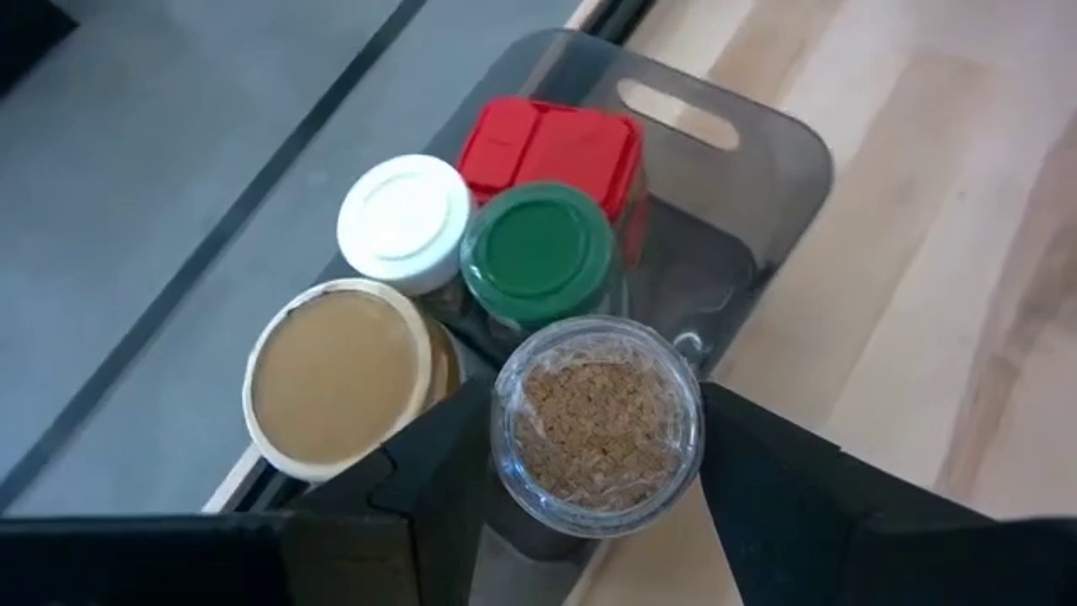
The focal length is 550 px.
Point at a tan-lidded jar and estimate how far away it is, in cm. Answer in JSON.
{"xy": [334, 371], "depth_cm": 15.6}
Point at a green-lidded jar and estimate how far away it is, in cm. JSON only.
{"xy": [539, 249], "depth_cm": 15.9}
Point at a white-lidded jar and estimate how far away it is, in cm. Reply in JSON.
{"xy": [404, 214], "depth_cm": 17.1}
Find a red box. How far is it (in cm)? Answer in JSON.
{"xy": [551, 150], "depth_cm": 20.1}
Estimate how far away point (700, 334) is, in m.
0.25
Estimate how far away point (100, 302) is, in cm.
146.8
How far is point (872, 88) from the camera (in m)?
0.28
